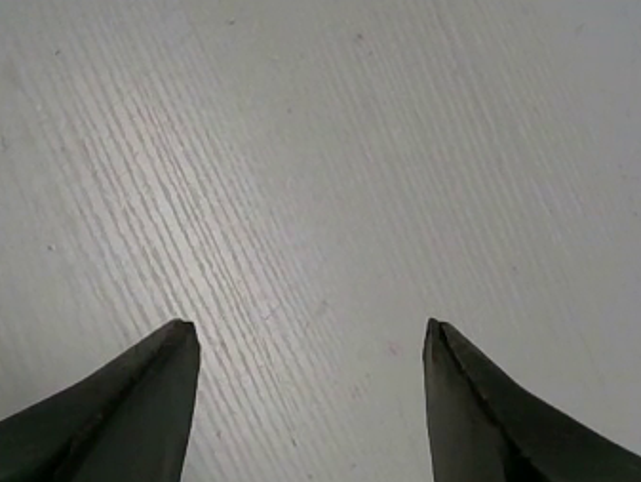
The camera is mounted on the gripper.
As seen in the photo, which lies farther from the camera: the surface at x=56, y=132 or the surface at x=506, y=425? surface at x=56, y=132
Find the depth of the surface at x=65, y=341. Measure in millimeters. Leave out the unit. 253
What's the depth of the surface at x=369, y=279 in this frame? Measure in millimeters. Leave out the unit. 295
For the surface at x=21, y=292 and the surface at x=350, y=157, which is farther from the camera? surface at x=350, y=157
